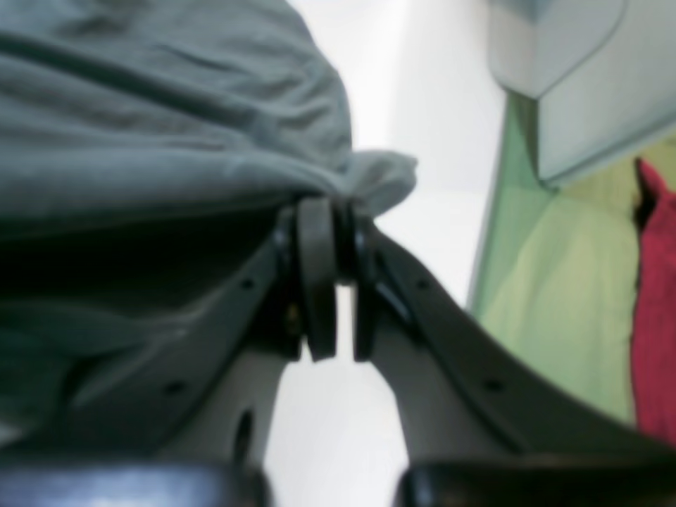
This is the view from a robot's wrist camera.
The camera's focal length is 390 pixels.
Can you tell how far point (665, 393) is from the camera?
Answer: 37.0 cm
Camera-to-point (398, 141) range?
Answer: 33.5 cm
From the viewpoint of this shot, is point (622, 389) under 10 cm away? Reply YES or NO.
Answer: NO
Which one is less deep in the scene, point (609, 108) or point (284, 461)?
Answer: point (284, 461)
